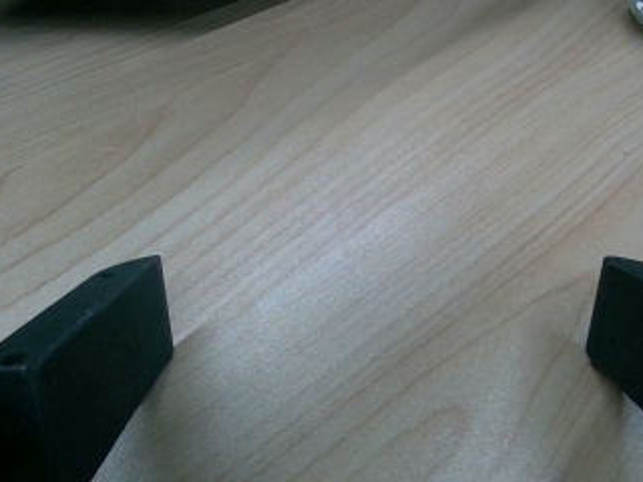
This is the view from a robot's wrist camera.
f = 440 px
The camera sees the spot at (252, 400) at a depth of 8.6 centimetres.
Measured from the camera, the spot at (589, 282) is 9.8 centimetres away.
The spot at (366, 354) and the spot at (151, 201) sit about 6.9 centimetres from each other.
